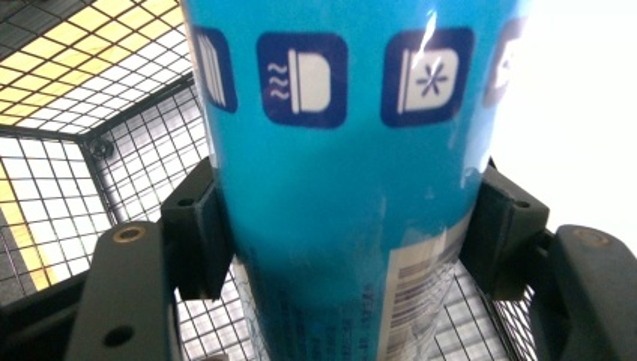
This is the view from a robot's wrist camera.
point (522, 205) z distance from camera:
0.08 metres
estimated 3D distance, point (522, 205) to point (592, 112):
0.16 metres
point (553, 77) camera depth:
0.19 metres
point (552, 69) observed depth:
0.19 metres
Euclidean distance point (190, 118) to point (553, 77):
0.22 metres
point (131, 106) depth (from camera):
0.22 metres
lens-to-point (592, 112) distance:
0.19 metres
